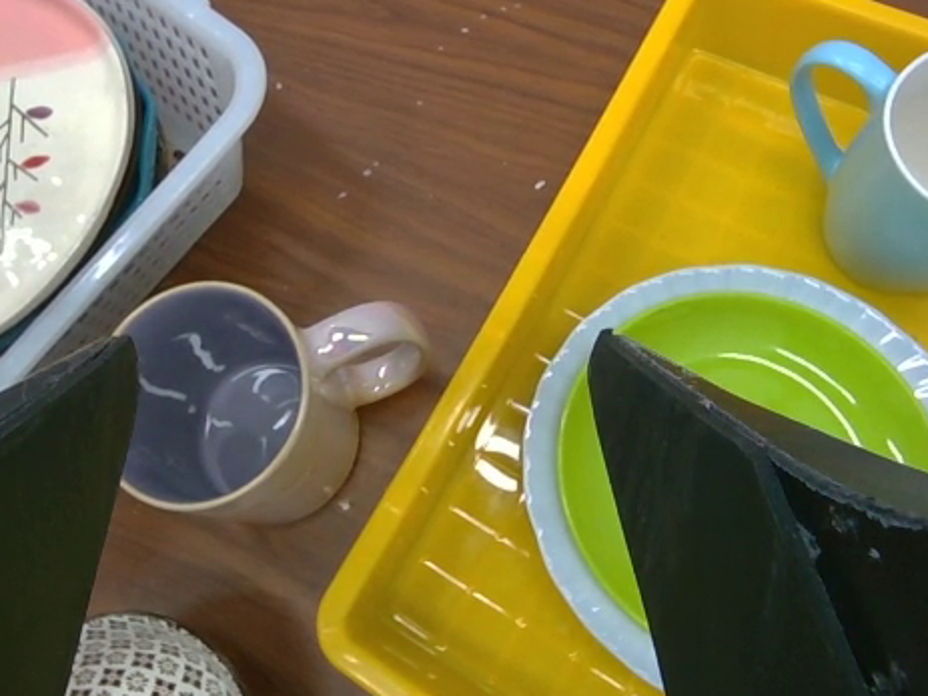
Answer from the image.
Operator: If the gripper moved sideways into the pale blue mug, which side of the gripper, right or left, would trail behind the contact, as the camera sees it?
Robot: left
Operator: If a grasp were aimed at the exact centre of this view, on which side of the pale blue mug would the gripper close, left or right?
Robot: left
